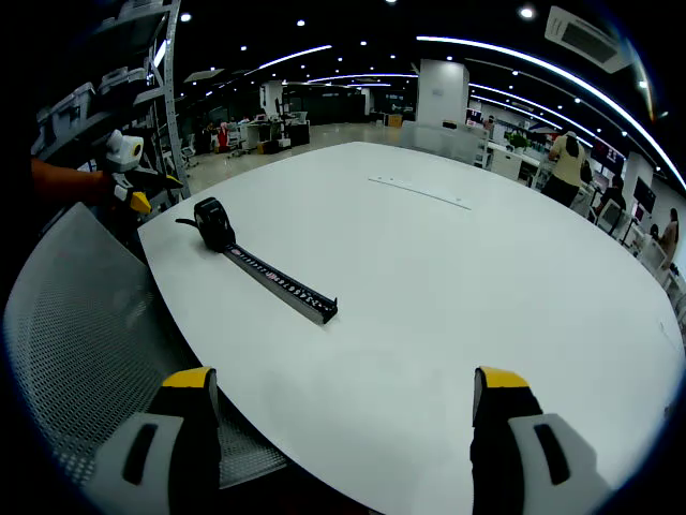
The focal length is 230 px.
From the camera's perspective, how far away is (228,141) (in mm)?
4431

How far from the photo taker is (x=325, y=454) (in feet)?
0.458

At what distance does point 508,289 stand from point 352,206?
34.6cm

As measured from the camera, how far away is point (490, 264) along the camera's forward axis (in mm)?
329

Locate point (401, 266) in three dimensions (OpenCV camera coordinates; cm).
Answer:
(8.1, 0.1, 32.5)

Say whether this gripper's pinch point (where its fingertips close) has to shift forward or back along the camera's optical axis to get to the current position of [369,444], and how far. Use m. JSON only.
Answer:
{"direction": "forward", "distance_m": 0.021}

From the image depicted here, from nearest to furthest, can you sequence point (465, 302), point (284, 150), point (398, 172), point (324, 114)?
point (465, 302) → point (398, 172) → point (284, 150) → point (324, 114)

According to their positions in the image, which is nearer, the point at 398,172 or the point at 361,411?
the point at 361,411

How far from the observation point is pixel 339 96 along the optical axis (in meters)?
5.295

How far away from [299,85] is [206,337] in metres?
6.940

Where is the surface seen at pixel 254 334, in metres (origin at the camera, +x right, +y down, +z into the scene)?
(-0.103, 0.077, 0.234)

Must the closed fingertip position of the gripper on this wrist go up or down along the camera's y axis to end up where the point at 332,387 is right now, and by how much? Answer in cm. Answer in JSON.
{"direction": "down", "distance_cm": 5.2}

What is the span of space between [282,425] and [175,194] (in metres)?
1.186

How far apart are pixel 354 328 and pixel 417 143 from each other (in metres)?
1.276

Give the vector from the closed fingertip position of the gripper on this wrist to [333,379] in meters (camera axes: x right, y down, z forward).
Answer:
(-0.016, 0.047, 0.072)

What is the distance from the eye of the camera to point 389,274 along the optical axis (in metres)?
0.312

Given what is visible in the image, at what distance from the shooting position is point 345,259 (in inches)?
13.23

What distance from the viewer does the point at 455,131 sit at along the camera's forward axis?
101.1 centimetres

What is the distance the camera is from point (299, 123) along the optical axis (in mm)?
4514

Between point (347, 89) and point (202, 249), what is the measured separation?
7.110 metres

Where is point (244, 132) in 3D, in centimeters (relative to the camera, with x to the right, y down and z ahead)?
(-228.6, -301.6, 411.6)

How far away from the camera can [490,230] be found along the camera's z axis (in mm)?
418

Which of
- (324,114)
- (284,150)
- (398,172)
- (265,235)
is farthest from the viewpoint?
(324,114)

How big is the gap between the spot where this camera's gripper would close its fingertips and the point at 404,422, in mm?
98

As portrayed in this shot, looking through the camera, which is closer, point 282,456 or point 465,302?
point 282,456

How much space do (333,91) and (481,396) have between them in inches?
285.47
